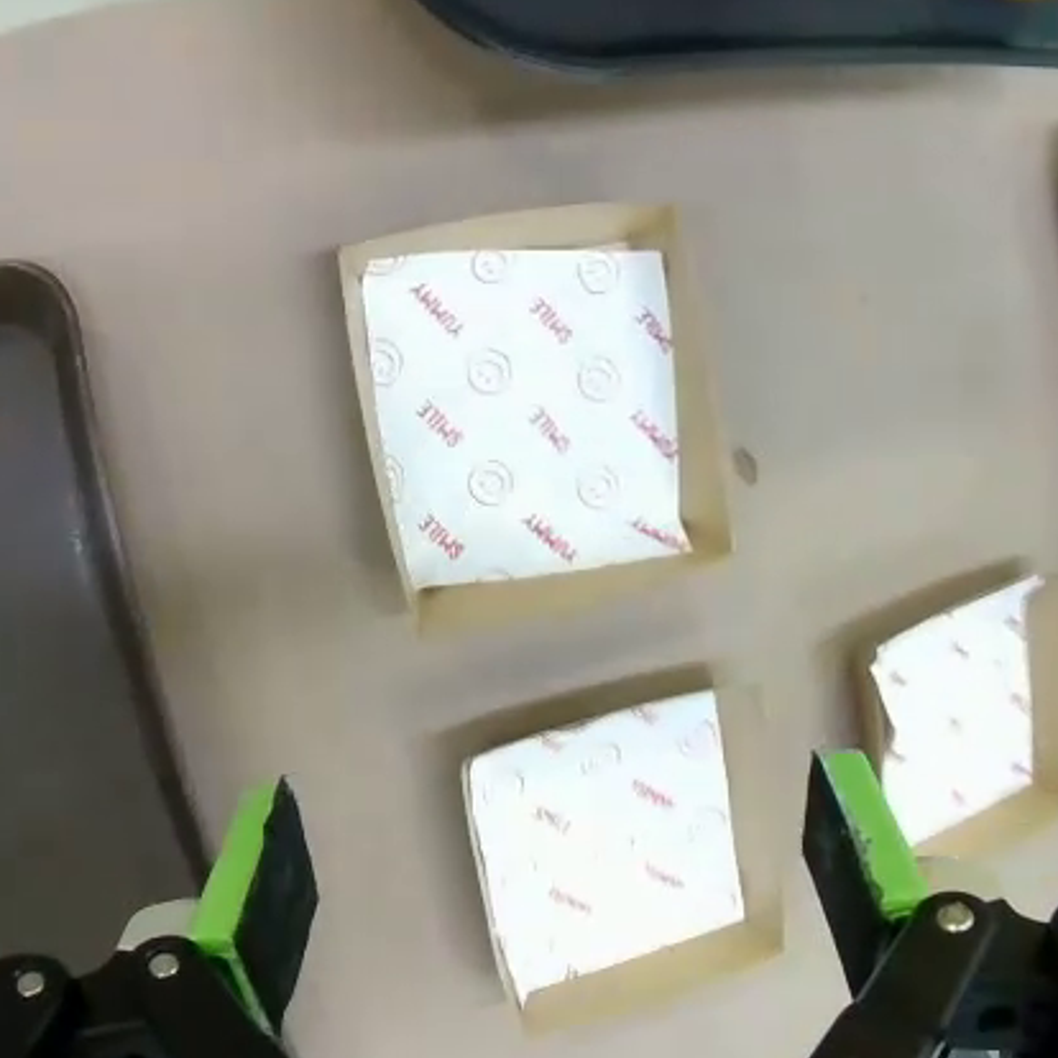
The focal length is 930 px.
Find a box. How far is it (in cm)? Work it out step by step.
Pixel: (596, 226)
Edge pixels: (504, 215), (580, 606)
Size in pixels = √((580 - 504)² + (606 - 215)²) = 398 px
Real size ≈ 15.6 cm
Depth = focal length × real size / size in pixels = 930 × 15.6 / 398 = 36.5 cm
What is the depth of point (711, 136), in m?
0.375
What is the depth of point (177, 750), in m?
0.337
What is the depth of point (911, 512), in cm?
41.7
